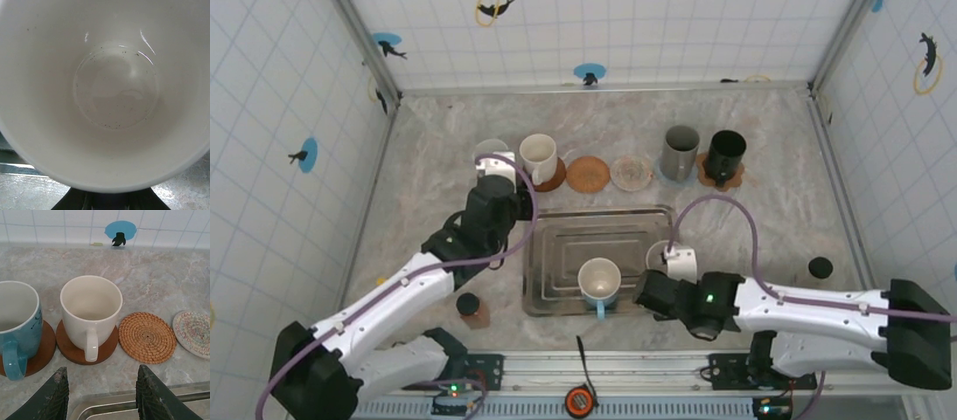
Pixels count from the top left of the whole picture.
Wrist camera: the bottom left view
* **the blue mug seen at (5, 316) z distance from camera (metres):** 0.280
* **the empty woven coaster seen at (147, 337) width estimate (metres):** 0.107
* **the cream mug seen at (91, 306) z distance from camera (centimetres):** 31.0
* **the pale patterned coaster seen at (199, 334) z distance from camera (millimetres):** 366
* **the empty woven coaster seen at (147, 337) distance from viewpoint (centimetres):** 35.3
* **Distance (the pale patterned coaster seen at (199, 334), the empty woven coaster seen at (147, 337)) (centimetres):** 10.3
